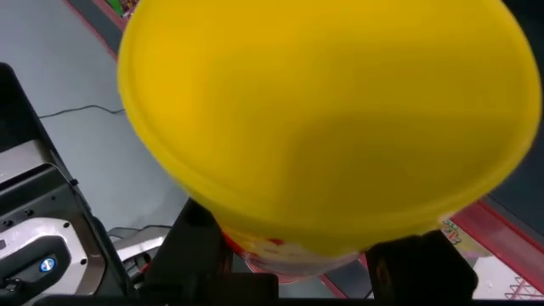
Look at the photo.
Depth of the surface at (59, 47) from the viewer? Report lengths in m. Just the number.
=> 1.55
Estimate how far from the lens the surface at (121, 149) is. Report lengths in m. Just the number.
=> 1.35
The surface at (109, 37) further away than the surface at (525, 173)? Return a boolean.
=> true
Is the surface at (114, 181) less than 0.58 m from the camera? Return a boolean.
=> false
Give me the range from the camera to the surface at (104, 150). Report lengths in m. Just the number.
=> 1.35
